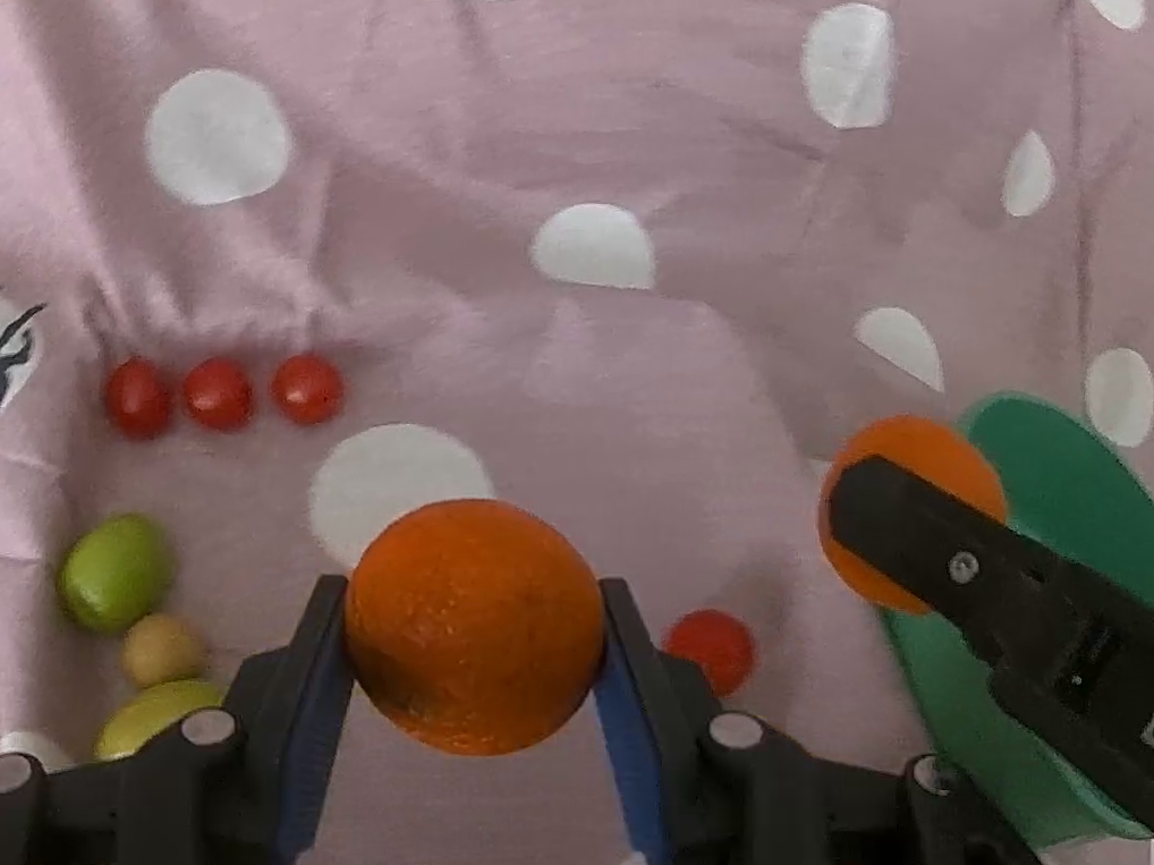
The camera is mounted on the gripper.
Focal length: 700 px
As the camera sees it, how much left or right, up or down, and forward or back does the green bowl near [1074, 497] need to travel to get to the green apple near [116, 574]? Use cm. left by 41.3 cm, down by 0.9 cm and back by 6.6 cm
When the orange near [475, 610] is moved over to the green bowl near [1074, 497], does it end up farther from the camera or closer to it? farther
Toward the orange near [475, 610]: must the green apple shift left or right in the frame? right
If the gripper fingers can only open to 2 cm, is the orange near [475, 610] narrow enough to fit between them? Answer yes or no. no
